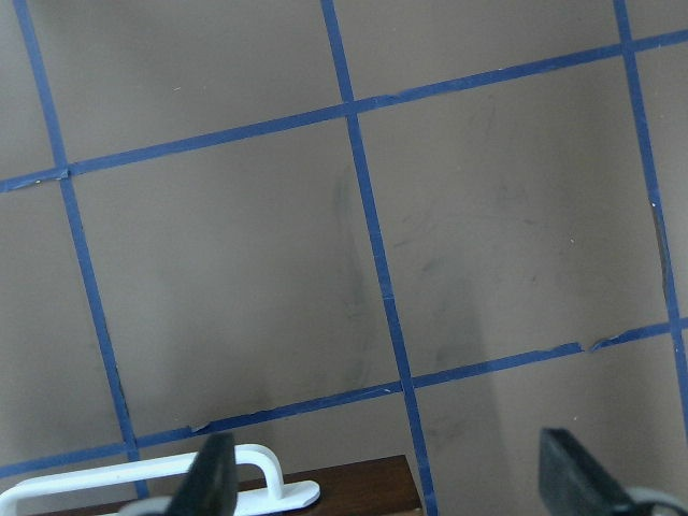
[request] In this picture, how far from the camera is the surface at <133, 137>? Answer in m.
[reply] 0.411
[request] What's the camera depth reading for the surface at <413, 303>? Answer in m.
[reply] 0.428
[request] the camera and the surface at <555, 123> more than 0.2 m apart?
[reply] Yes
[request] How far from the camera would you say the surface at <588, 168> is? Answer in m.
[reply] 0.422
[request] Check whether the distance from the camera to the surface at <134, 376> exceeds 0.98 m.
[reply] No
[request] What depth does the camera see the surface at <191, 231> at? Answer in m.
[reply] 0.418
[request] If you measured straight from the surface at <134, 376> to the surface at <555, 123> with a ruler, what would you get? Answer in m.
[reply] 0.416
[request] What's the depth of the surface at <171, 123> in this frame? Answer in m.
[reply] 0.411
